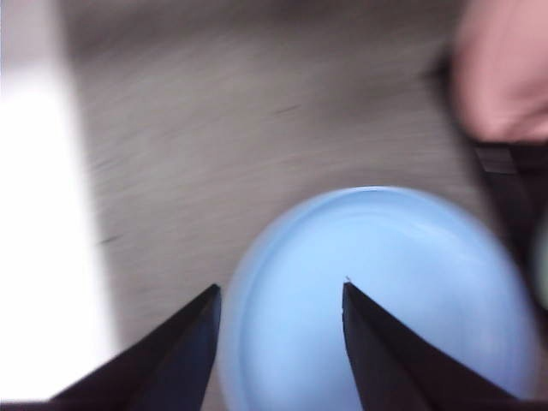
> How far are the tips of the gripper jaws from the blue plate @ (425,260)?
188 millimetres.
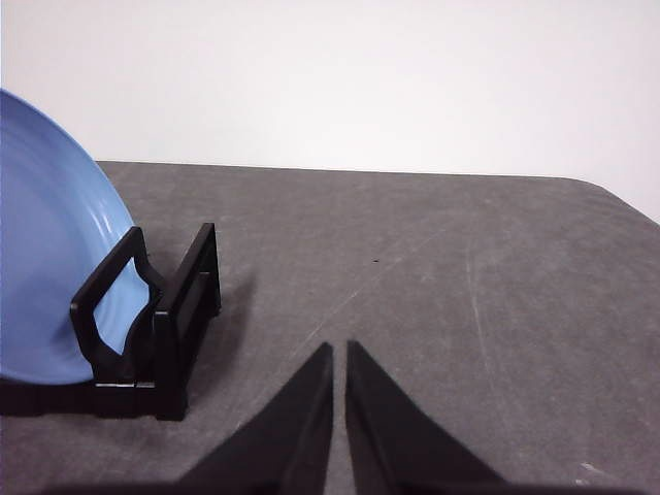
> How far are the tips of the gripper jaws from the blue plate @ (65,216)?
310 millimetres.
